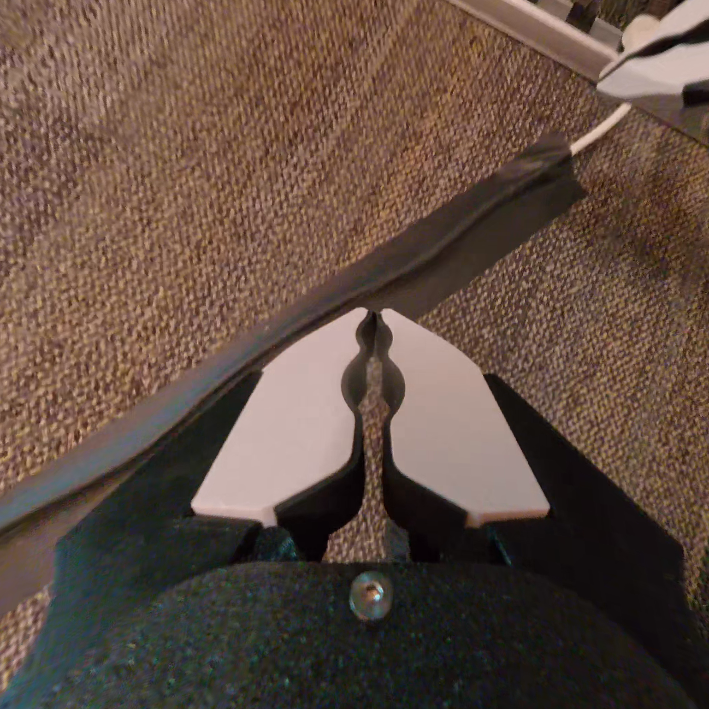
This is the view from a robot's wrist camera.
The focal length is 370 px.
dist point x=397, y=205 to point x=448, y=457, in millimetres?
About 334 mm, straight-line.
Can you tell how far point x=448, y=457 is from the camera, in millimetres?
Around 73 mm.
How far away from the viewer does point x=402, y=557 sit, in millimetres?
It's roughly 323 mm from the lens.
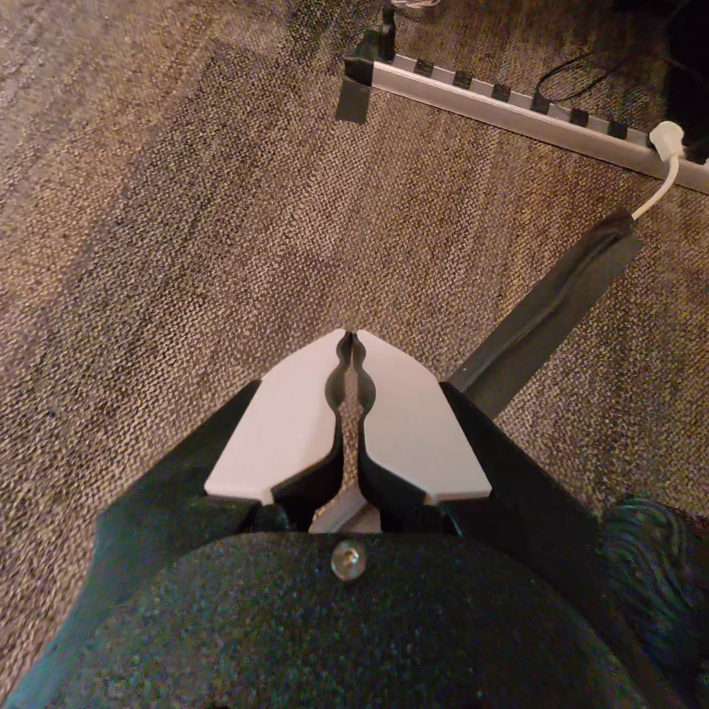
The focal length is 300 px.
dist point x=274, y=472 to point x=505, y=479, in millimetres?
About 52 mm, straight-line.
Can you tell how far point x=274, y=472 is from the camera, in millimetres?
Around 67 mm.
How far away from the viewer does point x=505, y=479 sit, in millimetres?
It's roughly 67 mm from the lens.
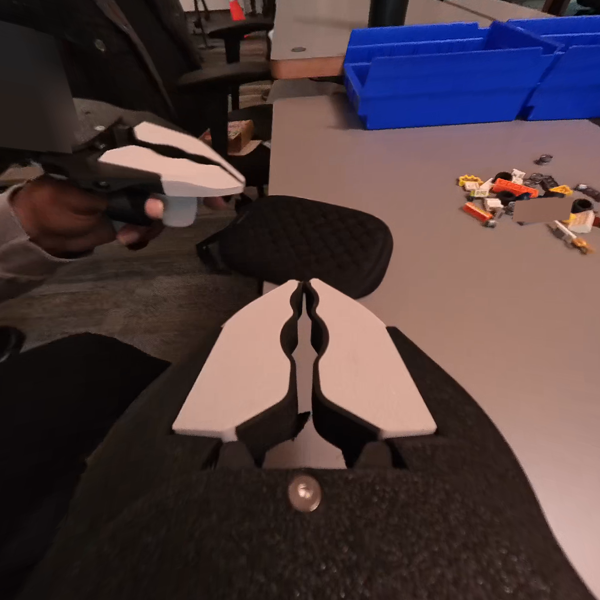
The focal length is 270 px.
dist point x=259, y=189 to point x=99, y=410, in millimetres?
About 1017 mm, straight-line.
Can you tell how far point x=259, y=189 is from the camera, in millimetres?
Around 1142 mm.
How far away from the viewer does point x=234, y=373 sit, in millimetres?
It's roughly 78 mm from the lens.
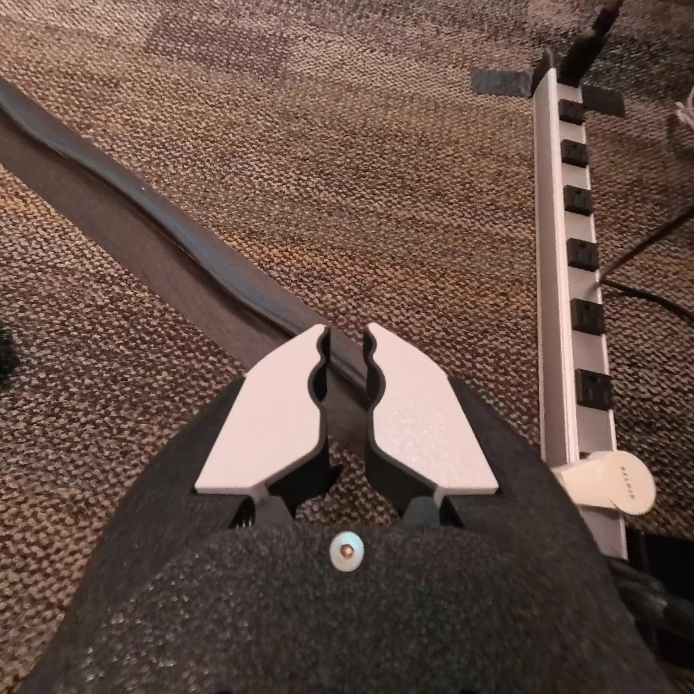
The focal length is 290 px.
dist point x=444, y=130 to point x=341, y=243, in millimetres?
About 209 mm, straight-line.
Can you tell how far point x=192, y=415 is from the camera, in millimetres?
Around 240 mm.
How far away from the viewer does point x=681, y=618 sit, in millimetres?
It's roughly 148 mm from the lens.
